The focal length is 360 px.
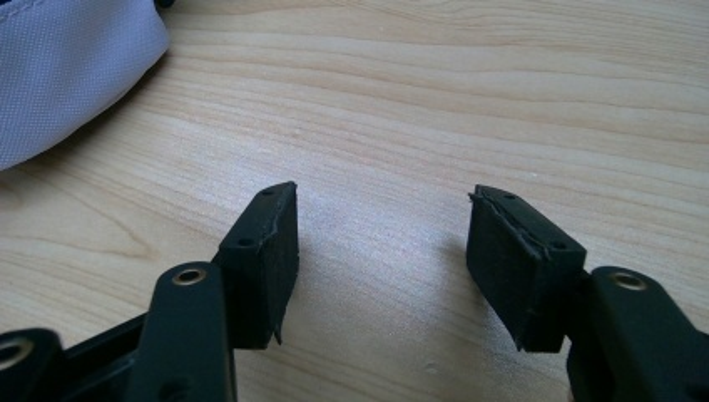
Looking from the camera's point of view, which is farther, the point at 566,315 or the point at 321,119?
the point at 321,119

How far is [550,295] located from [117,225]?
0.121 meters

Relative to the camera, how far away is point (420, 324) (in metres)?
0.099

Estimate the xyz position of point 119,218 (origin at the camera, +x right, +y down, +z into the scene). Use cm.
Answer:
(-7.4, 0.6, 11.5)

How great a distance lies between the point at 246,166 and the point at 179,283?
0.068 m

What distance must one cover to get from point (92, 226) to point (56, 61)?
0.169 feet

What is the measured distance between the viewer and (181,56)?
0.151m

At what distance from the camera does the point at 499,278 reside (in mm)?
78

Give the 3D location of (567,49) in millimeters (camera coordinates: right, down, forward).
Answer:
(91, -65, 154)

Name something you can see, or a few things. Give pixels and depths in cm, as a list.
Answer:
- case [67,67]: 11.3 cm

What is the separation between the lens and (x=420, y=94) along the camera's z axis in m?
0.141

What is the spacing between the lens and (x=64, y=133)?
115mm

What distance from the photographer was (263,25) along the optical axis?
160 millimetres

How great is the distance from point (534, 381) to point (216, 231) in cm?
9.8

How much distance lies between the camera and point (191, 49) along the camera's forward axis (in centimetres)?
15.3

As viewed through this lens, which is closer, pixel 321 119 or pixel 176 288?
pixel 176 288

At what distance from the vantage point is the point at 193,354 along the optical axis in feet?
0.157

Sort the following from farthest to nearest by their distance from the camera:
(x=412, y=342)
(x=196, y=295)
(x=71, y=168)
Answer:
1. (x=71, y=168)
2. (x=412, y=342)
3. (x=196, y=295)
